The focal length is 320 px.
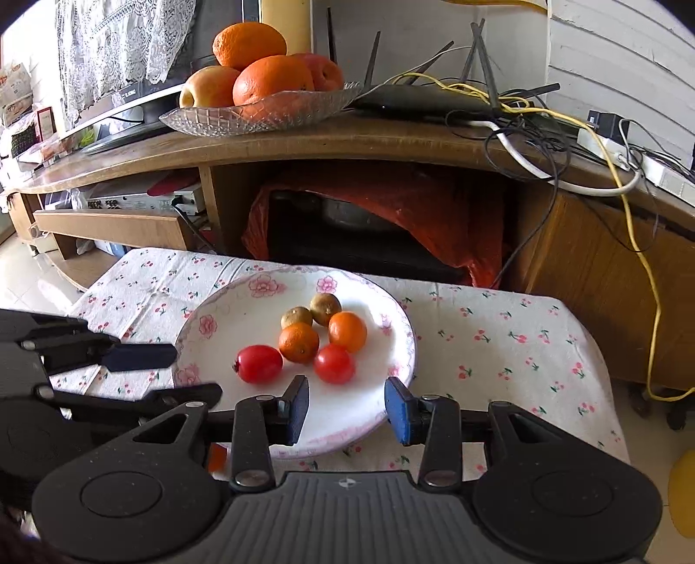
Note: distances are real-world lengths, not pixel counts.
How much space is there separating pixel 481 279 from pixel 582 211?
0.148 meters

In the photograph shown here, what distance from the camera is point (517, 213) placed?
1.382 ft

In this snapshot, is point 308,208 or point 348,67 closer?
point 308,208

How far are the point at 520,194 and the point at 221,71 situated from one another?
1.433 feet

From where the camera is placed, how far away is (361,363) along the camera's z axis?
9.71 inches

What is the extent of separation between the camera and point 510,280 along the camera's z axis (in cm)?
41.8

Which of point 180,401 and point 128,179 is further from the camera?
point 128,179

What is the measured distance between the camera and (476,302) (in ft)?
0.979

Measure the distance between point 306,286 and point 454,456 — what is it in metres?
0.248

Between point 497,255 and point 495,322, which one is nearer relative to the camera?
point 495,322

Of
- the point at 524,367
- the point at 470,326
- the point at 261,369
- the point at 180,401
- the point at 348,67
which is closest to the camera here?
the point at 180,401

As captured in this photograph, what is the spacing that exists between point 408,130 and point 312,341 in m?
0.229

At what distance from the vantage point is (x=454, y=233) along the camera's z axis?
1.319 ft

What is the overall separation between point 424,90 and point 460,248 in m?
0.255

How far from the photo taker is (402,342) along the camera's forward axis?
23.5 centimetres

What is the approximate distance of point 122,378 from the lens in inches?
9.16

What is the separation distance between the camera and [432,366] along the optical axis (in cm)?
25.1

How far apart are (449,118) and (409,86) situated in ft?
0.458

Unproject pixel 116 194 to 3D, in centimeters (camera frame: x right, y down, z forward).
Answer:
(-41.0, -19.6, 43.3)

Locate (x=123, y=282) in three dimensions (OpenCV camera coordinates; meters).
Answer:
(-0.283, -0.029, 0.330)

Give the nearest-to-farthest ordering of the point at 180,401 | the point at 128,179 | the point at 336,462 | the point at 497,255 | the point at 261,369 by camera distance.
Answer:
the point at 180,401 → the point at 336,462 → the point at 261,369 → the point at 497,255 → the point at 128,179

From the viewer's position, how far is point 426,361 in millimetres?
255

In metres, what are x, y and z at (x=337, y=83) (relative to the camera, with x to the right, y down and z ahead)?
(-0.015, -0.262, 0.314)
